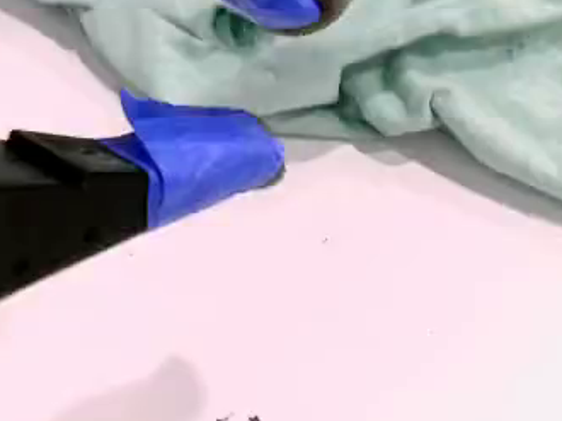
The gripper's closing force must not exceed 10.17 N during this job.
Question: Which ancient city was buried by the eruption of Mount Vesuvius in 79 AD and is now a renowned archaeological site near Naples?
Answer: The city was Pompeii.

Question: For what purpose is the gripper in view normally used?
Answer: Grasping and holding objects

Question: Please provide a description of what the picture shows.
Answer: A gripper with blue-covered fingertips is positioned beside a crumpled pale green cloth on a pinkish-white surface.

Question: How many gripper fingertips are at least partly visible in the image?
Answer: Two

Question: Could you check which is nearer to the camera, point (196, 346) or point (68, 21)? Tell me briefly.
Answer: Point (196, 346), by the look of it.

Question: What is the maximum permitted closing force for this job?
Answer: 10.17 N

